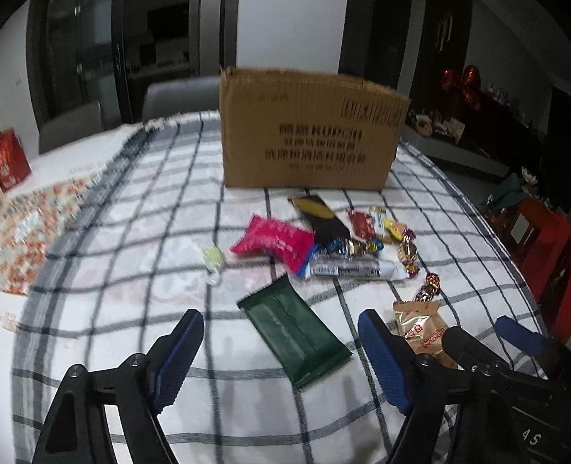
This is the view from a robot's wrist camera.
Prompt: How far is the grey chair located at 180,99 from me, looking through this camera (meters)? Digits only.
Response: 0.601

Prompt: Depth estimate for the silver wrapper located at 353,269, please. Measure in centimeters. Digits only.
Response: 21.8

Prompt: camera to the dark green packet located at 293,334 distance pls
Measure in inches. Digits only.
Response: 6.7

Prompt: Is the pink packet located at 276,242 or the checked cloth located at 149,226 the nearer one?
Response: pink packet

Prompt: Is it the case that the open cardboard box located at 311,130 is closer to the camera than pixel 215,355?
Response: no

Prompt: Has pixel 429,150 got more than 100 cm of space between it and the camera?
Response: yes

